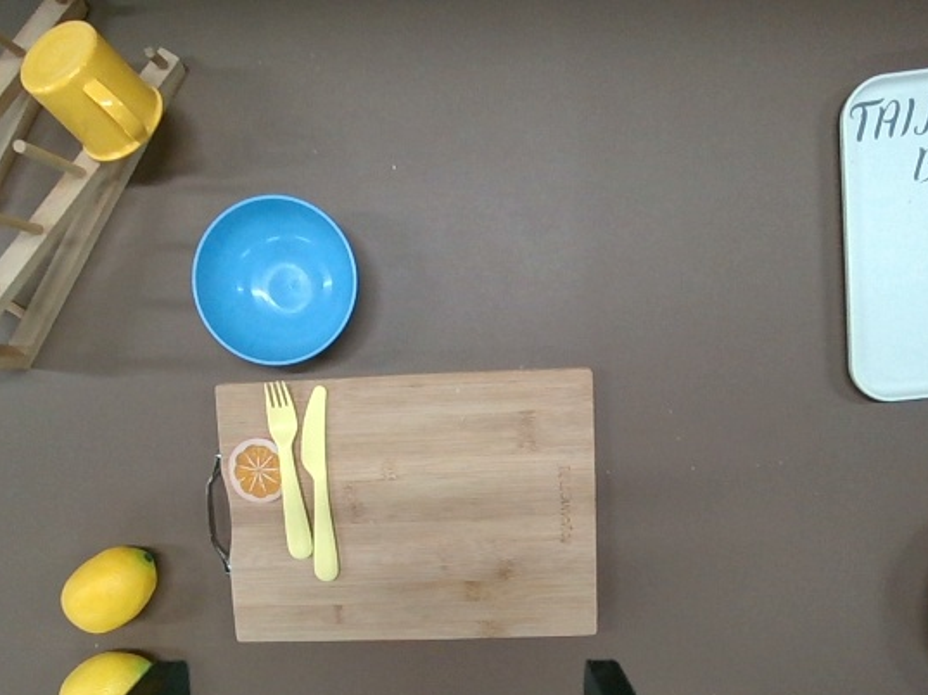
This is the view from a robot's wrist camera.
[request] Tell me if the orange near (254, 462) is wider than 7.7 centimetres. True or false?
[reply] False
